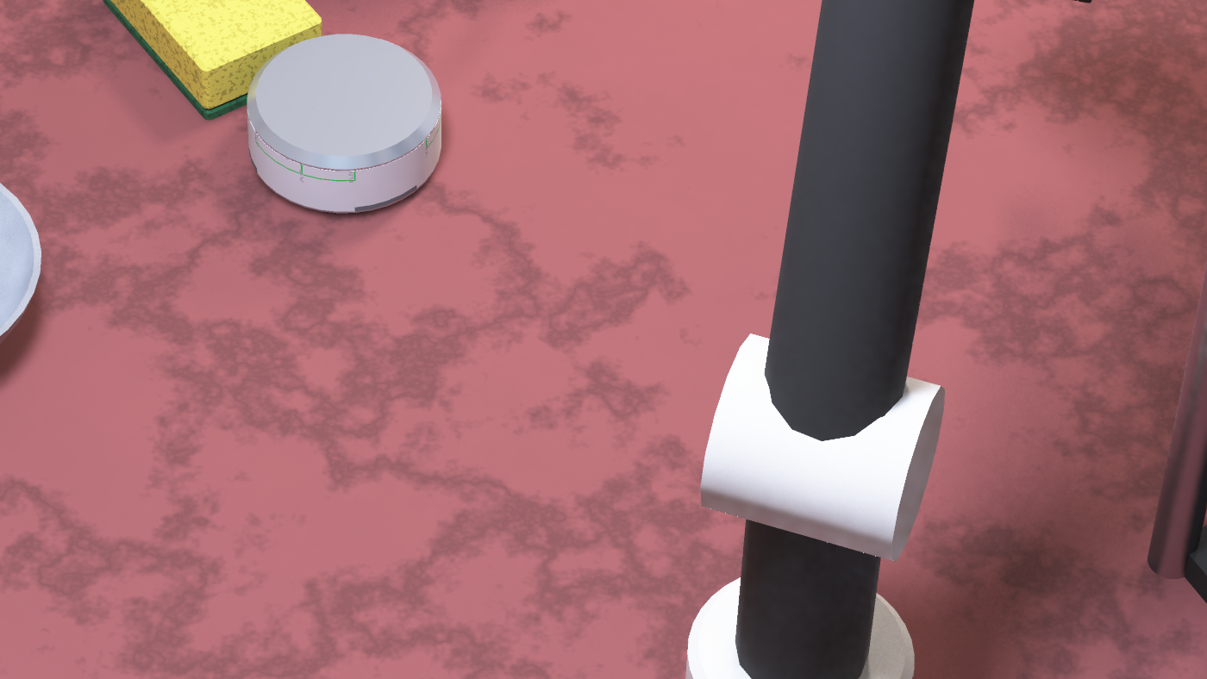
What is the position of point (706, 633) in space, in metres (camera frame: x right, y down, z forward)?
(0.040, 0.115, 1.615)

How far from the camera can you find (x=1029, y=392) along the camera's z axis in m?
1.754

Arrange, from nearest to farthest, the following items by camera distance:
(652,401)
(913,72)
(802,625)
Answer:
1. (913,72)
2. (802,625)
3. (652,401)

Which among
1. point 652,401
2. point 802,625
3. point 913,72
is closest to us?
point 913,72

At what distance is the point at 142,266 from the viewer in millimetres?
1787

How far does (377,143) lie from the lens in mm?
1793

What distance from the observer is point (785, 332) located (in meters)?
1.479

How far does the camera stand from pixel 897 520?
4.899ft

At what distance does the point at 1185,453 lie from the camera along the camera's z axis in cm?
163.2

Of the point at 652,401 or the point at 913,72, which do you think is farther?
the point at 652,401

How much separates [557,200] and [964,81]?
0.201 metres

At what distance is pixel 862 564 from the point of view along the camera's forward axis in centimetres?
154.6

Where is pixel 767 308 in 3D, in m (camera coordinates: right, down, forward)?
(0.071, -0.013, 1.782)

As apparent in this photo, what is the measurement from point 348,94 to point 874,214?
0.435 meters

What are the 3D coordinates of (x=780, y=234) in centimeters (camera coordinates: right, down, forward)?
(7.7, -4.6, 181.3)

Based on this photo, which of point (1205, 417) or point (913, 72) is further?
point (1205, 417)

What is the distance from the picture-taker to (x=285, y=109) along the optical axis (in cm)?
180.5

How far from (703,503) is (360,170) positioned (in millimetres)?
331

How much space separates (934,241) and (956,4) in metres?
0.426

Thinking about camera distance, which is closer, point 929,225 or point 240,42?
point 929,225

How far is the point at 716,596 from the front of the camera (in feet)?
5.347

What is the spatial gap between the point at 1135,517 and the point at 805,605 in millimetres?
214

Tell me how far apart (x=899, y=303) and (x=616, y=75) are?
439 millimetres
